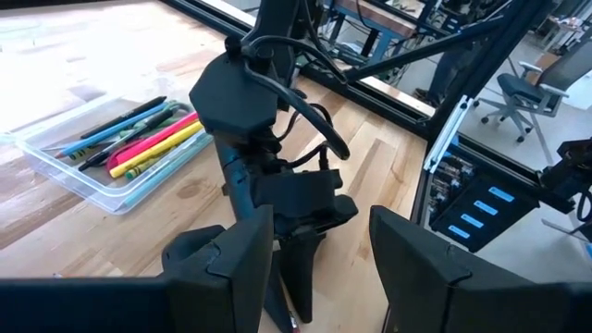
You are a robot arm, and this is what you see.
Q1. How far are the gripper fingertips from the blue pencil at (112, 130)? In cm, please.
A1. 33.8 centimeters

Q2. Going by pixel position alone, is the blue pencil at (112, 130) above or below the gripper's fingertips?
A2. above

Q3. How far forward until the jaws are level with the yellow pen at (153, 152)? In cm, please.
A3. 23.5 centimeters

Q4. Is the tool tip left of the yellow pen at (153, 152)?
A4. no

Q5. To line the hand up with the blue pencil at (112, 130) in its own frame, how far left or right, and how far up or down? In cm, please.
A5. left: 23.0 centimeters / down: 2.2 centimeters

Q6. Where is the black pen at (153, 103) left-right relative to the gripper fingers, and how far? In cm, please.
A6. left: 21.2 centimeters

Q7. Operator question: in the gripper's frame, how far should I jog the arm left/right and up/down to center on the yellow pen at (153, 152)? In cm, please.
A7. left: 17.9 centimeters / down: 4.4 centimeters

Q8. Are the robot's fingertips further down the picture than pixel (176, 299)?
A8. no

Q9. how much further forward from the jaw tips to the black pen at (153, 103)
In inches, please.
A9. 12.6 inches

